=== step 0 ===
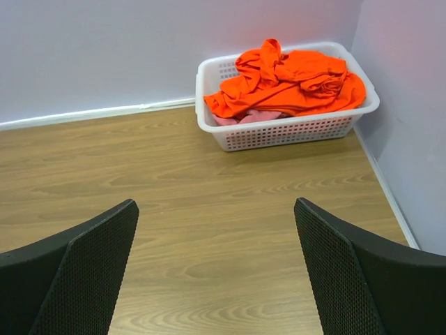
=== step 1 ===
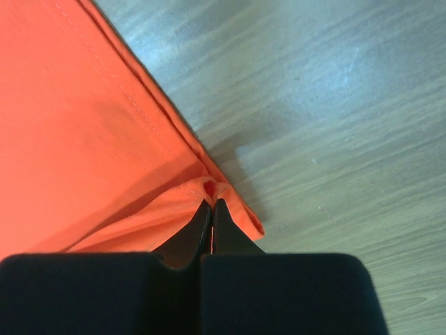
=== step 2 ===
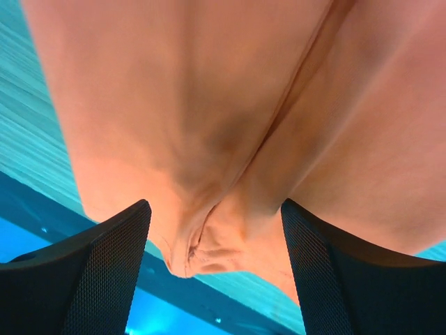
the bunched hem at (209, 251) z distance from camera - 19 centimeters
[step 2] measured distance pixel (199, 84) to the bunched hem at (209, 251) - 12 centimeters
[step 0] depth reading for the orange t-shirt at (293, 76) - 57 centimeters
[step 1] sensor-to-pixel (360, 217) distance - 20 centimeters
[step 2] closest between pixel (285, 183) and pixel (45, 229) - pixel (285, 183)
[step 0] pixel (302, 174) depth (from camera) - 56 centimeters
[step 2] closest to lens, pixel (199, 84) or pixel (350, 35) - pixel (350, 35)
